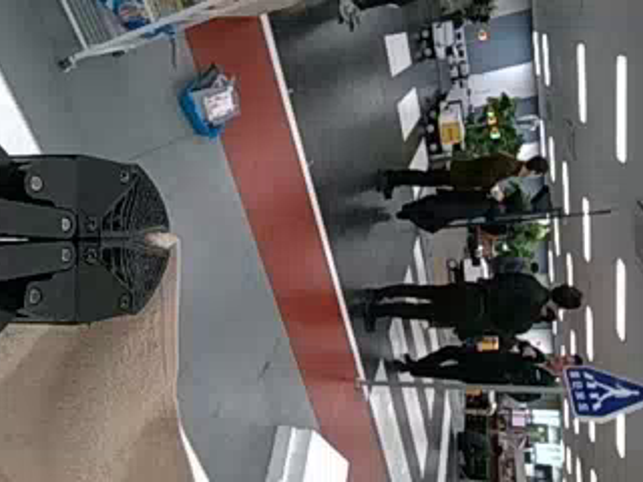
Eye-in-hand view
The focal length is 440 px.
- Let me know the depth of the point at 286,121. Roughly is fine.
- roughly 289 centimetres
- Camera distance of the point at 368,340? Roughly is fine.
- roughly 392 centimetres
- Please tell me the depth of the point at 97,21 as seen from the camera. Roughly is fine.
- roughly 147 centimetres
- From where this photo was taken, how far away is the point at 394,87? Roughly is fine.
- roughly 614 centimetres
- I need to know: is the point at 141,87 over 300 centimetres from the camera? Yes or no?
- no
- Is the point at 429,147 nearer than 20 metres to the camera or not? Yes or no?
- yes
